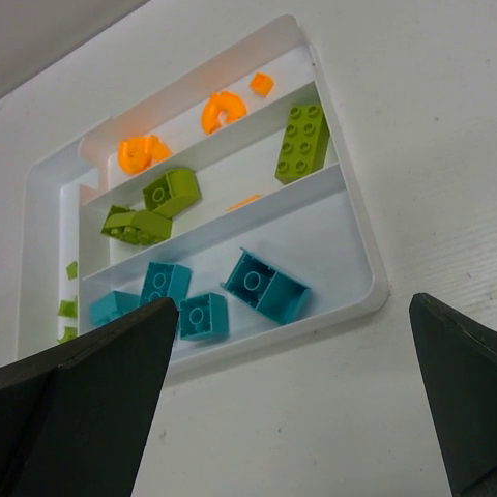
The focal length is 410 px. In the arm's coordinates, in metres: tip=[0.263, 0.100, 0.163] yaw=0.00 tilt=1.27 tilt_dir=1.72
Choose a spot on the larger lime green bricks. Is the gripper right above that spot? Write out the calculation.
Larger lime green bricks: pixel (302, 140)
Where the gripper would land: (397, 347)
Offset right in the image ≈ -0.053 m
Offset up in the image ≈ 0.160 m
Image right, in the arm's axes = (cos(yaw), sin(yaw)) = (cos(0.00), sin(0.00)) = (1.000, 0.000)
Image up, in the arm's axes = (-sin(yaw), cos(yaw)) = (0.000, 1.000)
Move = offset right * image right + offset up * image up = -0.053 * (1.000, 0.000) + 0.160 * (0.000, 1.000) = (-0.053, 0.160) m
New position = tip + move = (0.263, 0.100) + (-0.053, 0.160) = (0.210, 0.260) m
Length of the move = sqrt((-0.053)^2 + 0.160^2) = 0.169 m
Lined up (within 0.02 m)? 0.169 >= 0.02, so no
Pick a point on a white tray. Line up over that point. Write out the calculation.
White tray: pixel (325, 238)
Where the gripper would land: (397, 347)
Offset right in the image ≈ -0.046 m
Offset up in the image ≈ 0.084 m
Image right, in the arm's axes = (cos(yaw), sin(yaw)) = (cos(0.00), sin(0.00)) = (1.000, 0.000)
Image up, in the arm's axes = (-sin(yaw), cos(yaw)) = (0.000, 1.000)
Move = offset right * image right + offset up * image up = -0.046 * (1.000, 0.000) + 0.084 * (0.000, 1.000) = (-0.046, 0.084) m
New position = tip + move = (0.263, 0.100) + (-0.046, 0.084) = (0.217, 0.184) m
Length of the move = sqrt((-0.046)^2 + 0.084^2) = 0.096 m
Lined up before moving (within 0.02 m)? 0.096 >= 0.02, so no
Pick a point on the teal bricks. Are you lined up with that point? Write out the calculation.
Teal bricks: pixel (265, 287)
Where the gripper would land: (397, 347)
Offset right in the image ≈ -0.079 m
Offset up in the image ≈ 0.042 m
Image right, in the arm's axes = (cos(yaw), sin(yaw)) = (cos(0.00), sin(0.00)) = (1.000, 0.000)
Image up, in the arm's axes = (-sin(yaw), cos(yaw)) = (0.000, 1.000)
Move = offset right * image right + offset up * image up = -0.079 * (1.000, 0.000) + 0.042 * (0.000, 1.000) = (-0.079, 0.042) m
New position = tip + move = (0.263, 0.100) + (-0.079, 0.042) = (0.184, 0.142) m
Length of the move = sqrt((-0.079)^2 + 0.042^2) = 0.089 m
Lined up (within 0.02 m)? 0.089 >= 0.02, so no
